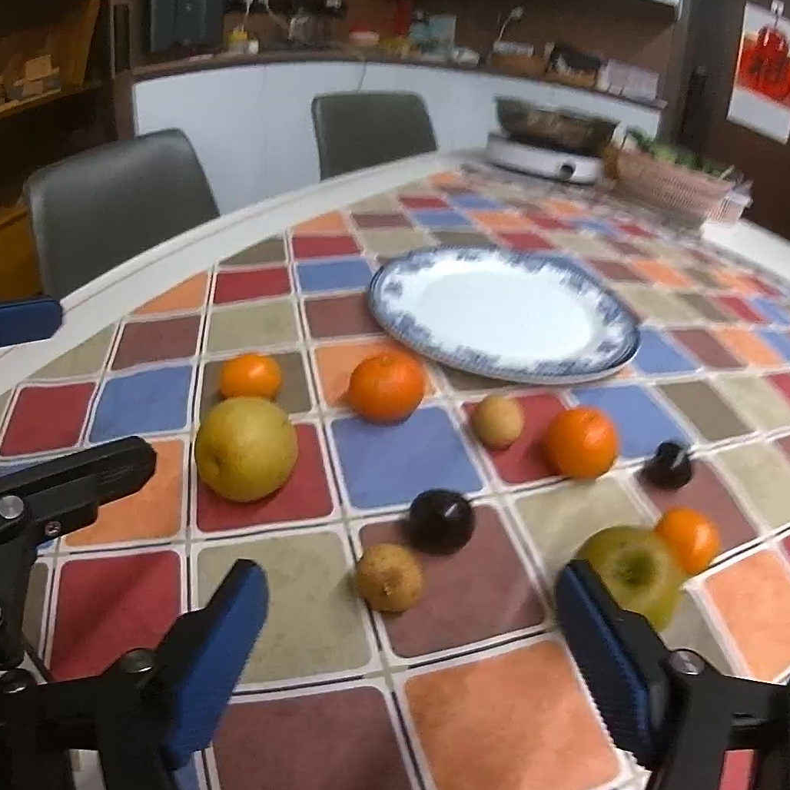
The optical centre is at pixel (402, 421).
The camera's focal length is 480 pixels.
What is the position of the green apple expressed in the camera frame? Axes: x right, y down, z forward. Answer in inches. (3.2, 2.0, 6.2)
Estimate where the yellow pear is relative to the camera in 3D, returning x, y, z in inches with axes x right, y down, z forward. (-2.8, 0.2, 7.6)
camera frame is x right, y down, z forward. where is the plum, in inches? (0.5, 1.4, 7.7)
